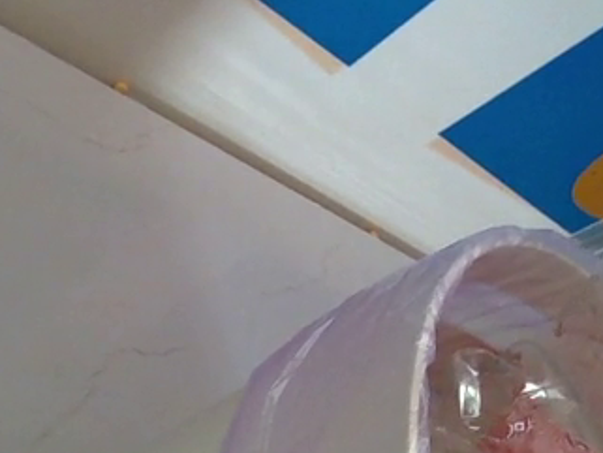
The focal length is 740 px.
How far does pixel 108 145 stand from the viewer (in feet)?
1.89

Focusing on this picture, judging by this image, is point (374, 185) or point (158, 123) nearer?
point (158, 123)

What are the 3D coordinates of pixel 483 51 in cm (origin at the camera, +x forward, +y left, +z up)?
(64.7, -15.0, 14.4)

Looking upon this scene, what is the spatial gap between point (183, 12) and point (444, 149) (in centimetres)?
29.1

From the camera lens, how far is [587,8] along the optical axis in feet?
2.03

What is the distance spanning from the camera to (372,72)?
65.4 centimetres

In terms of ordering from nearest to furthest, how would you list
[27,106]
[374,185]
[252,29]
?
[27,106]
[252,29]
[374,185]

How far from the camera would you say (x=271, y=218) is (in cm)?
68.9

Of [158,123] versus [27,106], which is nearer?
[27,106]

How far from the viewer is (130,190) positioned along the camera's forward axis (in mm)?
572

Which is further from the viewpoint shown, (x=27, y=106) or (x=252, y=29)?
(x=252, y=29)

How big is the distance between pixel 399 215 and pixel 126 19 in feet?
1.21

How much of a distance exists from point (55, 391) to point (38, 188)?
5.83 inches

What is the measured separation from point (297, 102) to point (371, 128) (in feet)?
0.26

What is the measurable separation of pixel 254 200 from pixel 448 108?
194 millimetres

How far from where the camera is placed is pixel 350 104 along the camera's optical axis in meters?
0.68

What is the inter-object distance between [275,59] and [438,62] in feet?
0.46

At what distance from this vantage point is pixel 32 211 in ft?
1.61

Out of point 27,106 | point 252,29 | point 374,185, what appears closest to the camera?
point 27,106

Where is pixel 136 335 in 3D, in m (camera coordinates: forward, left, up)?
(0.506, 0.116, -0.076)

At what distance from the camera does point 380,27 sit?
24.26 inches

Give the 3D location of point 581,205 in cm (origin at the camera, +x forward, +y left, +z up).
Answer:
(82.9, -29.9, 2.0)

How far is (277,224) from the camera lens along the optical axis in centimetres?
69.2
